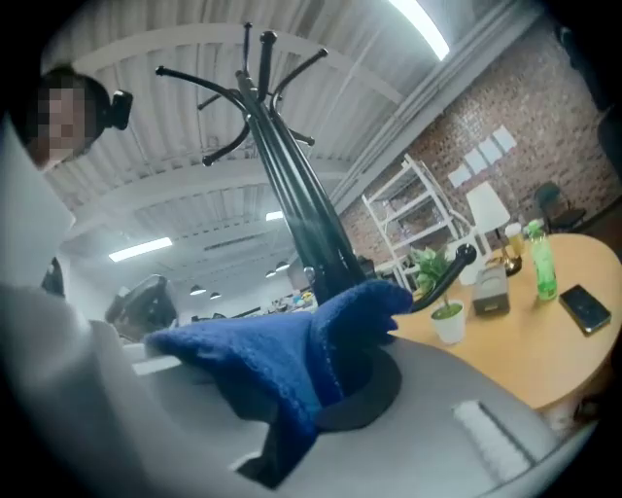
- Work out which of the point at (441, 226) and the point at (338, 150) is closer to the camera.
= point at (441, 226)
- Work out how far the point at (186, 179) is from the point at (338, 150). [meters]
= 2.56
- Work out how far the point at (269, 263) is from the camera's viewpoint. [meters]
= 4.50
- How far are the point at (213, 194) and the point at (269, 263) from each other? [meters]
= 2.75
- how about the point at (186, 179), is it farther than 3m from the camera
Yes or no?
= No
